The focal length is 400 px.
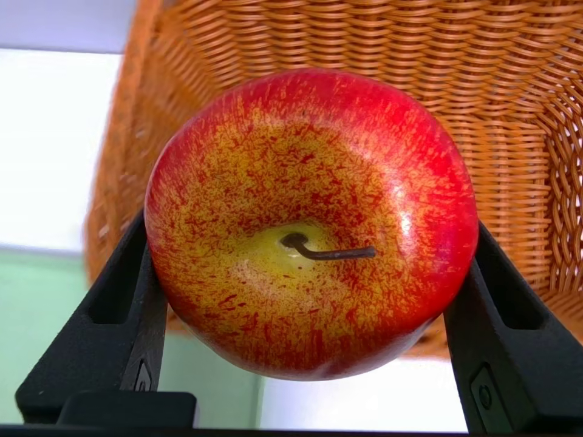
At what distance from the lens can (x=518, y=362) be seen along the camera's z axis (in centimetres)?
7.1

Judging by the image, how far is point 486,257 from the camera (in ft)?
0.32

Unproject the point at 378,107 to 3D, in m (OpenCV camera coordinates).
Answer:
(0.017, -0.022, 0.078)

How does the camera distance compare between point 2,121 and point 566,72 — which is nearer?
point 566,72

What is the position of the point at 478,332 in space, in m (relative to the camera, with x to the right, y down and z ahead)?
(0.039, 0.024, 0.084)

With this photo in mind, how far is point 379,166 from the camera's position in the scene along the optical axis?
0.08 m

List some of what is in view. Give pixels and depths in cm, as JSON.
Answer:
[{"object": "orange wicker basket", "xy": [510, 91], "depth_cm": 26.2}]

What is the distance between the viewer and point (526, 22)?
8.72 inches

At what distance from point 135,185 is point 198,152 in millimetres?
137

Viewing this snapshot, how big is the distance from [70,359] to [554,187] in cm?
28.8

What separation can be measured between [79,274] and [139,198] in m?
0.10

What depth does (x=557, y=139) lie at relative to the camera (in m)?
0.27

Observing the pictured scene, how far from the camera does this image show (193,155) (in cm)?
7.9

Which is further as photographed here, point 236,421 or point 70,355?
point 236,421

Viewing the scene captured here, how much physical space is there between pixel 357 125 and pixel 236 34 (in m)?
0.20

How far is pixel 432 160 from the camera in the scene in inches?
3.12

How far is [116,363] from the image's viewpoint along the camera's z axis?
65 millimetres

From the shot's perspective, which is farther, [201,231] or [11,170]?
[11,170]
